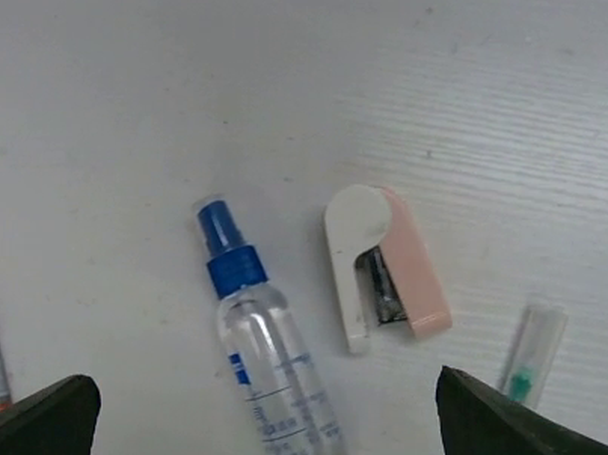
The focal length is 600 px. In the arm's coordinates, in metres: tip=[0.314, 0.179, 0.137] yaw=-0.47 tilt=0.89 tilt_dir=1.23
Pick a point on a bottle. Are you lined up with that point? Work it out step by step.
Bottle: pixel (294, 424)
Where the gripper would land if lowered vertically: (319, 352)
Gap right in the image: about -0.006 m
Gap up in the image: about -0.026 m
Image right, in the arm's axes = (cos(yaw), sin(yaw)) = (cos(-0.47), sin(-0.47)) = (0.892, -0.453)
Image up, in the arm's axes = (-sin(yaw), cos(yaw)) = (0.453, 0.892)
Move = gap right * image right + gap up * image up = -0.006 * (0.892, -0.453) + (-0.026) * (0.453, 0.892) = (-0.017, -0.020) m
New position = tip + move = (0.314, 0.179) + (-0.017, -0.020) = (0.297, 0.159) m
Length of the move = sqrt((-0.017)^2 + (-0.020)^2) = 0.026 m
Lined up (within 0.02 m)? 0.026 >= 0.02, so no
